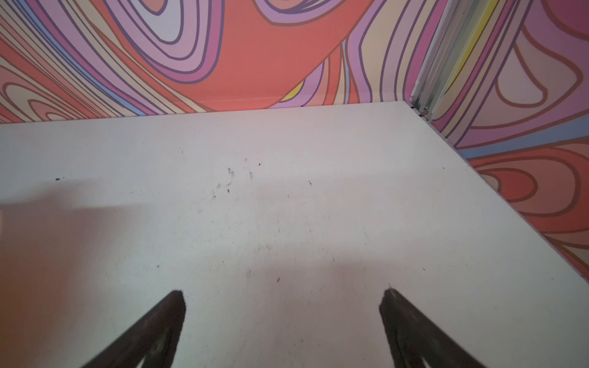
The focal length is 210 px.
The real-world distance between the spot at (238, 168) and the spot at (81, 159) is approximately 22.7 cm.
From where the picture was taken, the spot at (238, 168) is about 26.8 cm away.
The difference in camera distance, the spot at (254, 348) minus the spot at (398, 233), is -5.6 cm.
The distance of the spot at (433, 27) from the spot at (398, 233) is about 34.5 cm.
